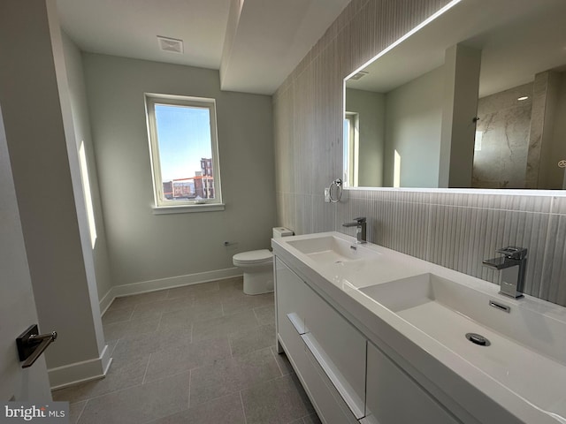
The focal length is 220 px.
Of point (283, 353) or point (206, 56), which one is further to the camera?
point (206, 56)

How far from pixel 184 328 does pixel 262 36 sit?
244 cm

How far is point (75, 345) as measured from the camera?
56.4 inches

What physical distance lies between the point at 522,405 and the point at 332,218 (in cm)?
143

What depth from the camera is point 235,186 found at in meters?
2.91

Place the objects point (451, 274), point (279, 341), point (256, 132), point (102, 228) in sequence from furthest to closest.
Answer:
point (256, 132), point (102, 228), point (279, 341), point (451, 274)

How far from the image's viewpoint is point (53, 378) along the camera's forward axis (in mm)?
1400

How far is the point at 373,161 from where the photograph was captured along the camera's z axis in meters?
1.36

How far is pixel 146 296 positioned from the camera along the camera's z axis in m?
2.56

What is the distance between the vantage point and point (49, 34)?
3.99ft

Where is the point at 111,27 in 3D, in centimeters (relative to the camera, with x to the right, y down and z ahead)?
(-144, -155, 189)

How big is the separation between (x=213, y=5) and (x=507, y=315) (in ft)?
7.95

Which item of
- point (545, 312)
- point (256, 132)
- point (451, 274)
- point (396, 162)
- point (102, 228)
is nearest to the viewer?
point (545, 312)

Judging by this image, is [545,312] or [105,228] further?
[105,228]

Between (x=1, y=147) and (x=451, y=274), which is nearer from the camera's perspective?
(x=1, y=147)

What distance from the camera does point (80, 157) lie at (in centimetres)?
202

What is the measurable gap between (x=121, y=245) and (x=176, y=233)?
568 mm

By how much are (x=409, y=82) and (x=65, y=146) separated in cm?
190

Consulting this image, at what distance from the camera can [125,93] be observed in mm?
2355

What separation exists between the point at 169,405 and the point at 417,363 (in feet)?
4.72

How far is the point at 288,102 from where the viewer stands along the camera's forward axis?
94.0 inches

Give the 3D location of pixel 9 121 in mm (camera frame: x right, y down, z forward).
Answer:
(-1443, -478, 1183)

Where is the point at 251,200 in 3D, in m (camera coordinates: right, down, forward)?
(-0.42, -0.15, 3.01)
